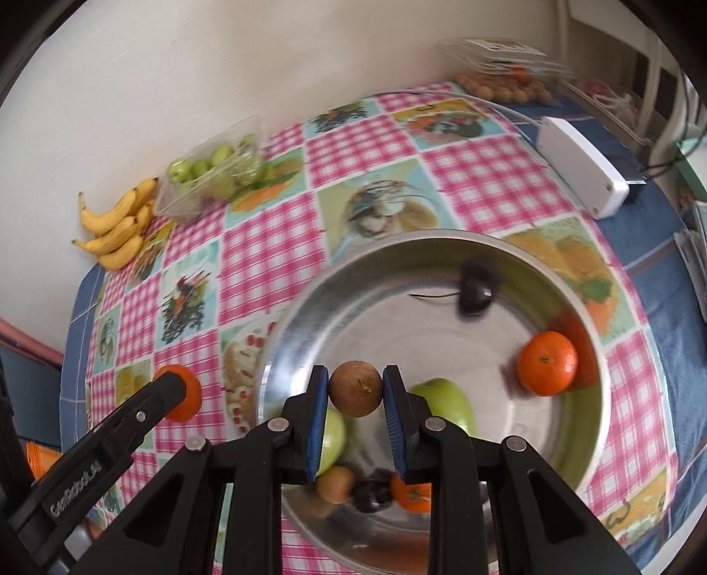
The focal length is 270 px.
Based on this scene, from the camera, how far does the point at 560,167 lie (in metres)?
0.19

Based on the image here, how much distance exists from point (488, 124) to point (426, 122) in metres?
0.08

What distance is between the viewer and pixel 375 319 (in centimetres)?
20.2

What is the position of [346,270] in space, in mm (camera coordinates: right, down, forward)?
(-4, -23, 190)

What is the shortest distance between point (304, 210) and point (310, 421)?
236mm

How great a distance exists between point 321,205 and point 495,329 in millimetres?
201

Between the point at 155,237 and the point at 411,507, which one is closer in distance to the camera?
the point at 411,507

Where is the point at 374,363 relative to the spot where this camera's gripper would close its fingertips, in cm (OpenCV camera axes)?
(1.5, 0.6, 6.1)

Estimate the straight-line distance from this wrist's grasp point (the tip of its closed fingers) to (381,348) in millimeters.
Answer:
67

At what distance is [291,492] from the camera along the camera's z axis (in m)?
0.14

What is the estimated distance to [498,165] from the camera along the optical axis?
8.75 inches

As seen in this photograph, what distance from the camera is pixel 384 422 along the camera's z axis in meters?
0.17

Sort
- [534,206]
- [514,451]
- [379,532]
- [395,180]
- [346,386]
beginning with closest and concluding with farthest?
[514,451], [346,386], [379,532], [534,206], [395,180]

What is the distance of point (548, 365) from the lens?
0.12m

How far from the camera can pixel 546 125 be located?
183 millimetres

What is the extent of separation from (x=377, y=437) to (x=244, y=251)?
22.6 centimetres

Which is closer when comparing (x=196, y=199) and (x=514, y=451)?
(x=514, y=451)

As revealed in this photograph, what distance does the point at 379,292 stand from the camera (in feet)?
0.67

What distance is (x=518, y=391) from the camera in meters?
0.15

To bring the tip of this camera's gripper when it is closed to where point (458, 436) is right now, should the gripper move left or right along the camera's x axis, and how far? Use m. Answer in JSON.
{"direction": "right", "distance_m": 0.031}

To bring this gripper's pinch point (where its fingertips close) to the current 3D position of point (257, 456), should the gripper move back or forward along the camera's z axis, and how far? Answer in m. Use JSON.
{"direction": "back", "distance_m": 0.067}

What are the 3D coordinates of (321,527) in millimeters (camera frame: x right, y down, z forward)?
(-20, 144, 130)

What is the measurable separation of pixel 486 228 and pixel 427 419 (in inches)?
7.21

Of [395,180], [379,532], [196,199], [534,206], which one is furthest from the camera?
[196,199]

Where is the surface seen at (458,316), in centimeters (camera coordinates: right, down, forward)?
(7.6, 0.9, 18.4)

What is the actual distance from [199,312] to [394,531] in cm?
27.7
